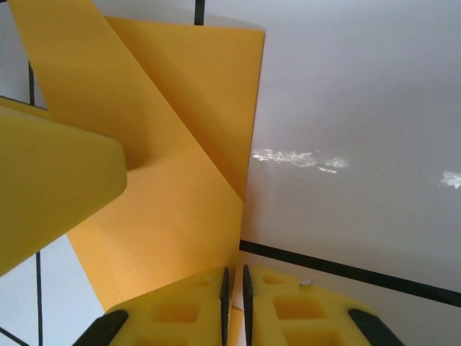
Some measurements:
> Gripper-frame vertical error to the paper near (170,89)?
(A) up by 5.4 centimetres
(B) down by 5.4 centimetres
A
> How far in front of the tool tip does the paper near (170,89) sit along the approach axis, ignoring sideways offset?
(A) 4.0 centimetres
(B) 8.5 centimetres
A
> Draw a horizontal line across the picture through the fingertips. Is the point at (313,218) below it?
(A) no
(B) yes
A
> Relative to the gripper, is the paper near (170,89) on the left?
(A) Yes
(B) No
A
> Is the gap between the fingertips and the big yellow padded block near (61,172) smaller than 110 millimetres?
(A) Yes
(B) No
A
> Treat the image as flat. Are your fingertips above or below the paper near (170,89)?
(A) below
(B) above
A
